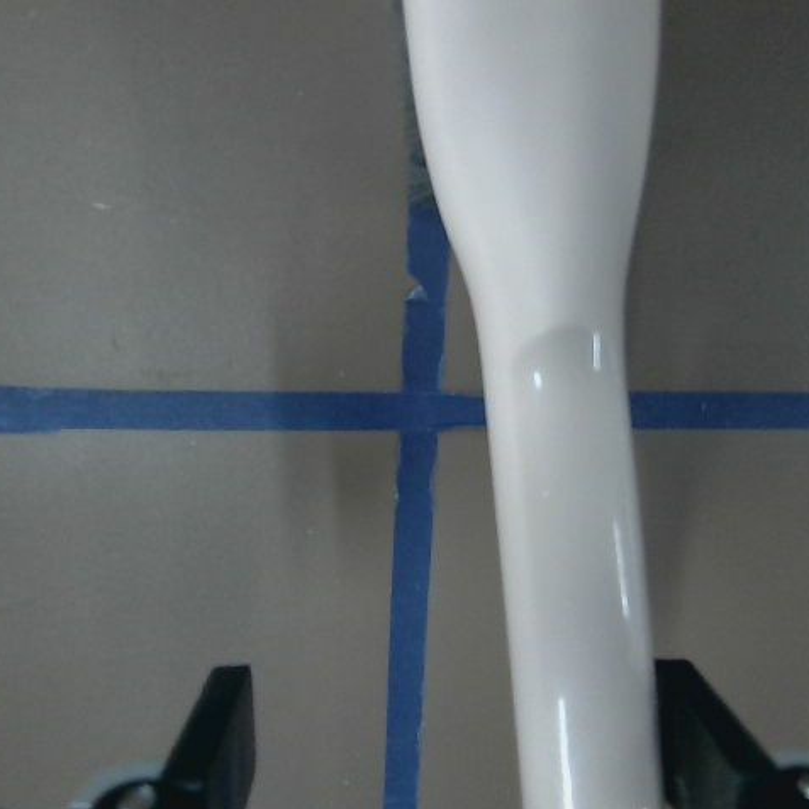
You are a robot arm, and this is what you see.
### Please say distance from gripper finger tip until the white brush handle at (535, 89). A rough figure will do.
5 inches

